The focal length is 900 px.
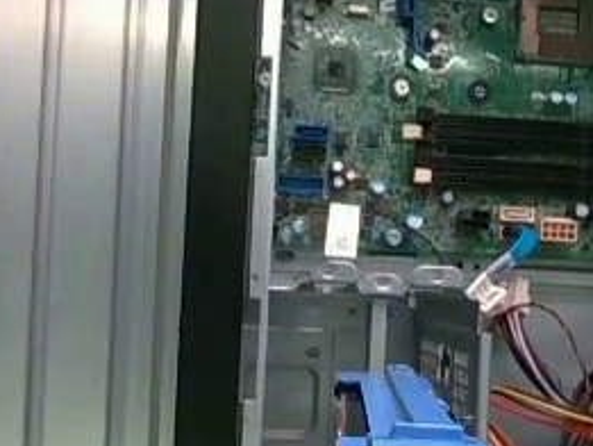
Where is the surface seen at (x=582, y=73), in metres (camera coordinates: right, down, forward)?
(0.143, -0.074, 0.446)

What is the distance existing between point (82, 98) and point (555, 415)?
0.273m

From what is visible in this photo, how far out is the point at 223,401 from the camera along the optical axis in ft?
0.901

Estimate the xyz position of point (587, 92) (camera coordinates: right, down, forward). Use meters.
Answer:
(0.145, -0.065, 0.445)

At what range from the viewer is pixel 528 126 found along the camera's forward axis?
1.436 feet

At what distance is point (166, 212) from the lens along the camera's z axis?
0.456 meters

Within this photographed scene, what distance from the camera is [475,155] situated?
437 millimetres

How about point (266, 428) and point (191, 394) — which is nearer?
point (191, 394)

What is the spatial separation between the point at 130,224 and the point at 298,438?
0.445 ft

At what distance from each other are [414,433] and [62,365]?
34.9 centimetres

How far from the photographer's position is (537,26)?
0.446m

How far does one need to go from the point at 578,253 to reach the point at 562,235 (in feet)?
0.057

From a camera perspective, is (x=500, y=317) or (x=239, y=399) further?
(x=500, y=317)

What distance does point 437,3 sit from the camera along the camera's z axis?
447mm

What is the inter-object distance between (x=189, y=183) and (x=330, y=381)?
19.9cm

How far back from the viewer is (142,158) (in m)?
0.457

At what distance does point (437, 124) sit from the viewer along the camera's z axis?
17.10 inches

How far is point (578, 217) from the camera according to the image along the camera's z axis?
17.10 inches

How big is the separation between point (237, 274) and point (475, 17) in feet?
0.763

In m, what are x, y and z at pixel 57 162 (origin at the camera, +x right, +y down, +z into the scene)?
(-0.118, -0.030, 0.456)

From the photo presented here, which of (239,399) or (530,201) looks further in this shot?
(530,201)
